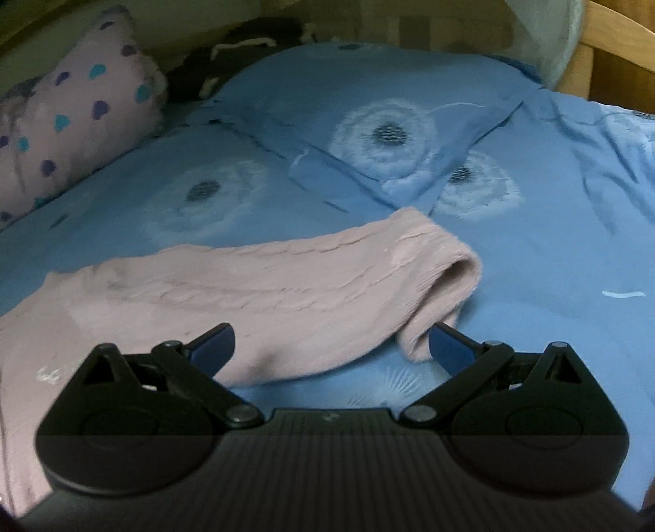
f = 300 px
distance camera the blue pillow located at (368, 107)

33.4 cm

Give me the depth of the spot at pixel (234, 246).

28.0 cm

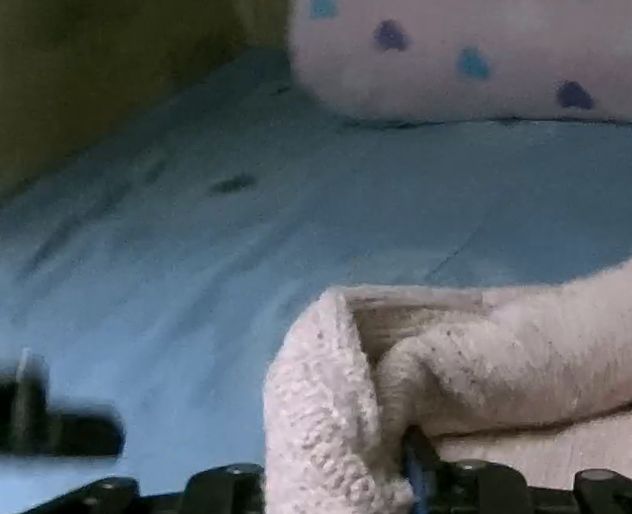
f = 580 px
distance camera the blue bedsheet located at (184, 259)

52.9 cm

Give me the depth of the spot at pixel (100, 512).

7.9 cm

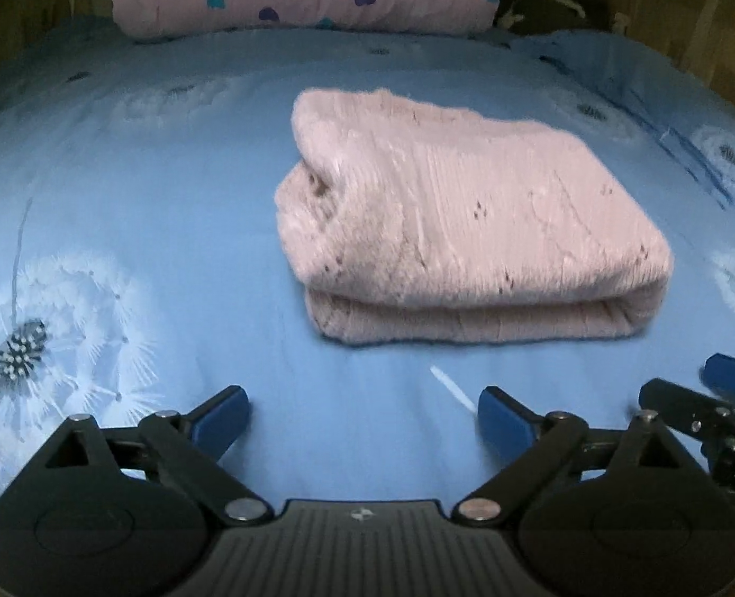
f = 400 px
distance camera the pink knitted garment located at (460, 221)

18.6 cm

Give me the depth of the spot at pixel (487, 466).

15.4 cm

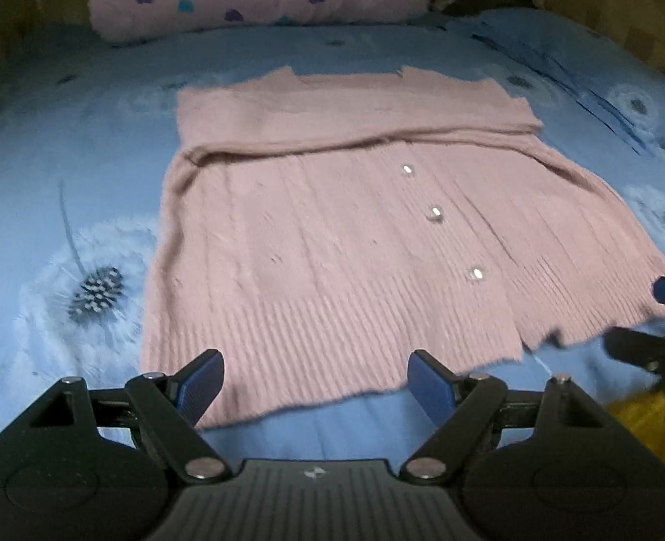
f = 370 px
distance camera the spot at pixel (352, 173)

32.3 cm

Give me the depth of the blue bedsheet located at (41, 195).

31.9 cm

